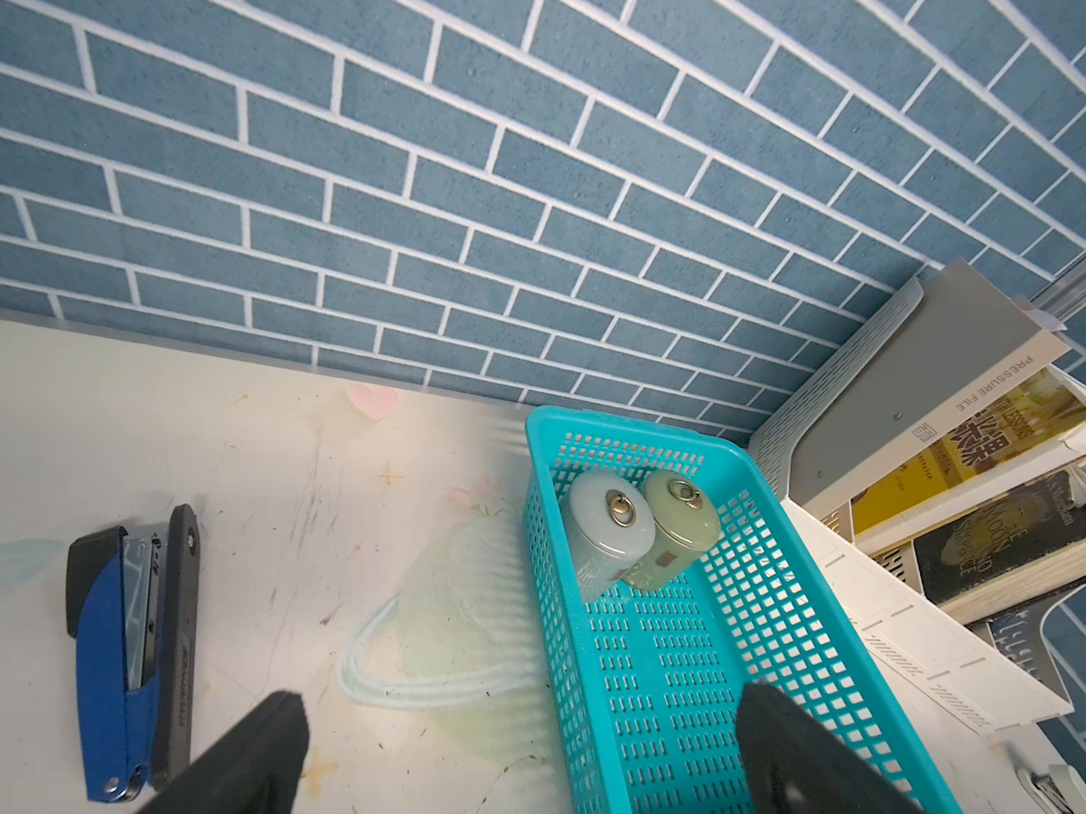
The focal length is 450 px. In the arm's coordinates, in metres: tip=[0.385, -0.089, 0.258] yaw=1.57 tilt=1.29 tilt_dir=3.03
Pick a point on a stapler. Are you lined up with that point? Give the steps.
Stapler: pixel (130, 574)
Spot straight below the gripper: below the picture
Offset right in the picture ≈ -0.167 m
Offset up in the picture ≈ 0.113 m
Picture right, in the arm's axes = (cos(yaw), sin(yaw)) = (cos(1.57), sin(1.57)) = (0.001, 1.000)
Picture up, in the arm's axes = (-sin(yaw), cos(yaw)) = (-1.000, 0.001)
Move = offset right · picture right + offset up · picture up = -0.167 · (0.001, 1.000) + 0.113 · (-1.000, 0.001) = (-0.113, -0.167) m
Target = tip + move = (0.385, -0.089) + (-0.113, -0.167) = (0.272, -0.256) m
Distance to move = √((-0.113)² + (-0.167)²) = 0.202 m
Lined up (within 0.02 m)? 0.202 ≥ 0.02, so no
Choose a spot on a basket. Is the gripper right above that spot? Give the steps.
Basket: pixel (655, 659)
Spot straight below the gripper: below the picture
Offset right in the picture ≈ 0.230 m
Offset up in the picture ≈ 0.129 m
Picture right, in the arm's axes = (cos(yaw), sin(yaw)) = (cos(1.57), sin(1.57)) = (0.001, 1.000)
Picture up, in the arm's axes = (-sin(yaw), cos(yaw)) = (-1.000, 0.001)
Move = offset right · picture right + offset up · picture up = 0.230 · (0.001, 1.000) + 0.129 · (-1.000, 0.001) = (-0.129, 0.230) m
Target = tip + move = (0.385, -0.089) + (-0.129, 0.230) = (0.256, 0.141) m
Distance to move = √((-0.129)² + 0.230²) = 0.264 m
Lined up (within 0.02 m)? 0.264 ≥ 0.02, so no
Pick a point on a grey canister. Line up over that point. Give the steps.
Grey canister: pixel (605, 507)
Spot straight below the gripper: below the picture
Offset right in the picture ≈ 0.134 m
Offset up in the picture ≈ 0.192 m
Picture right, in the arm's axes = (cos(yaw), sin(yaw)) = (cos(1.57), sin(1.57)) = (0.001, 1.000)
Picture up, in the arm's axes = (-sin(yaw), cos(yaw)) = (-1.000, 0.001)
Move = offset right · picture right + offset up · picture up = 0.134 · (0.001, 1.000) + 0.192 · (-1.000, 0.001) = (-0.192, 0.134) m
Target = tip + move = (0.385, -0.089) + (-0.192, 0.134) = (0.193, 0.045) m
Distance to move = √((-0.192)² + 0.134²) = 0.234 m
Lined up already (within 0.02 m)? 0.234 ≥ 0.02, so no
